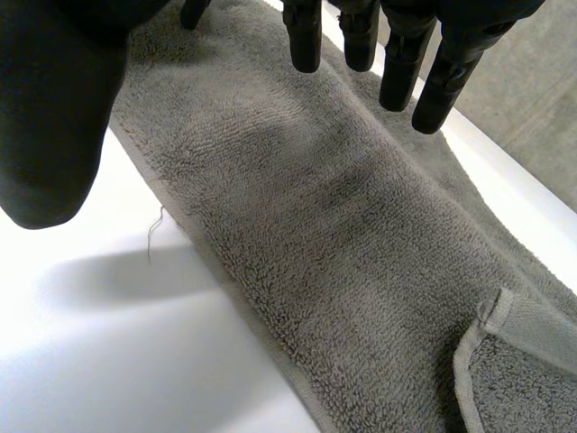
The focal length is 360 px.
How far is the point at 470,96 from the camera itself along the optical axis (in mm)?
677

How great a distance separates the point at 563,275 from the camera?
36.1 centimetres

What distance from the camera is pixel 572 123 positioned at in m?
0.565

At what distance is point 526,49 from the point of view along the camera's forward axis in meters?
0.603

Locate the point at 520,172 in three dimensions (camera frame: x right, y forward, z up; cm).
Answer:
(38.8, 58.1, 6.7)

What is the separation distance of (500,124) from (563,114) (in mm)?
91

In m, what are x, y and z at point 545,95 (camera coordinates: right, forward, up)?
(0.435, 0.588, 0.198)

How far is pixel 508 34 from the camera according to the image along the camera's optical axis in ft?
2.035

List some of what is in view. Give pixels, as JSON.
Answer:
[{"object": "loose thread", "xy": [150, 233]}, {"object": "towel", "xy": [343, 234]}]

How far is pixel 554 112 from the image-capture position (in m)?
0.580

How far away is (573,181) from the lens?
57.0 cm

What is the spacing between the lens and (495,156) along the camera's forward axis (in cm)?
57.3

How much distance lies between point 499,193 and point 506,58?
0.333 meters
